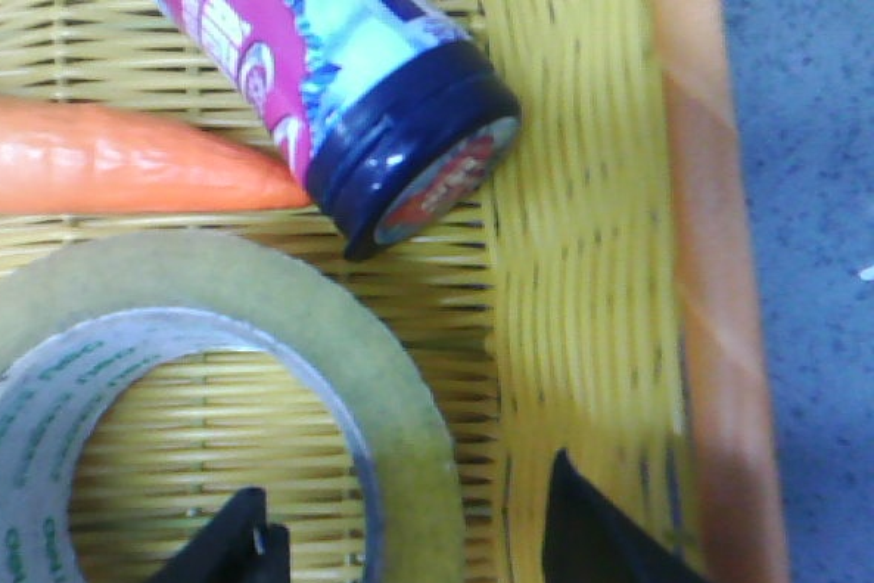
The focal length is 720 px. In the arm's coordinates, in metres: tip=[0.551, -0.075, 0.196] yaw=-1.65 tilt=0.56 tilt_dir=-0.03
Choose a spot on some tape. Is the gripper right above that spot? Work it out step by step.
Tape: pixel (30, 362)
Where the gripper would land: (418, 531)
Offset right in the picture ≈ -0.071 m
Offset up in the picture ≈ 0.032 m
Picture right, in the arm's axes = (cos(yaw), sin(yaw)) = (cos(-1.65), sin(-1.65)) = (-0.079, -0.997)
Picture up, in the arm's axes = (-sin(yaw), cos(yaw)) = (0.997, -0.079)
Move = offset right · picture right + offset up · picture up = -0.071 · (-0.079, -0.997) + 0.032 · (0.997, -0.079) = (0.038, 0.068) m
Target = tip + move = (0.551, -0.075) + (0.038, 0.068) = (0.589, -0.007) m
Distance to move = √(0.038² + 0.068²) = 0.078 m
Lined up (within 0.02 m)? 0.078 ≥ 0.02, so no
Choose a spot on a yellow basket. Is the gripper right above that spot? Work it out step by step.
Yellow basket: pixel (531, 309)
Where the gripper would land: (418, 531)
Offset right in the picture ≈ 0.026 m
Offset up in the picture ≈ 0.046 m
Picture right, in the arm's axes = (cos(yaw), sin(yaw)) = (cos(-1.65), sin(-1.65)) = (-0.079, -0.997)
Picture up, in the arm's axes = (-sin(yaw), cos(yaw)) = (0.997, -0.079)
Move = offset right · picture right + offset up · picture up = 0.026 · (-0.079, -0.997) + 0.046 · (0.997, -0.079) = (0.044, -0.030) m
Target = tip + move = (0.551, -0.075) + (0.044, -0.030) = (0.595, -0.105) m
Distance to move = √(0.044² + (-0.030)²) = 0.053 m
Lined up (within 0.02 m)? 0.053 ≥ 0.02, so no
